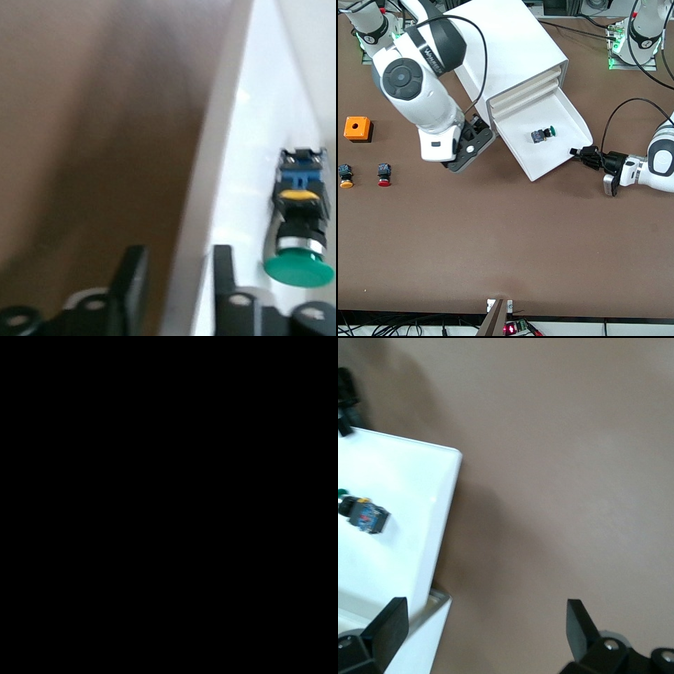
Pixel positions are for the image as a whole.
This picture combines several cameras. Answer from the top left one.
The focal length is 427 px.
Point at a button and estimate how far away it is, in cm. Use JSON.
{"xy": [300, 214], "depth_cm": 26.5}
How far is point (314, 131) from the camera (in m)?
0.387
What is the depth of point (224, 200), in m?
0.223
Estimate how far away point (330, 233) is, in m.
0.363
